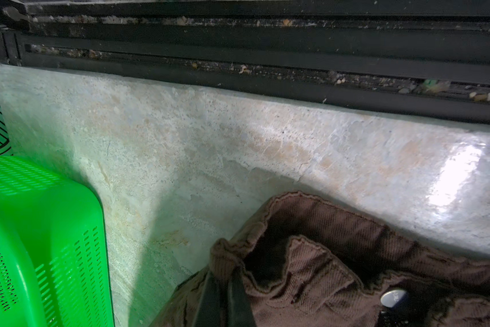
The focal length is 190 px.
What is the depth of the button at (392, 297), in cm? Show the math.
Physical size ~ 1.7 cm
Edges: (382, 303), (406, 291)
Size in pixels = sqrt((406 - 382)**2 + (303 - 291)**2) = 27 px
Distance = focal length * physical size / size in pixels = 190 * 1.7 / 27 = 12.0 cm
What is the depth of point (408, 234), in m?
0.12
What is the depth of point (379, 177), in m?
0.12
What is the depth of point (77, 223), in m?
0.21
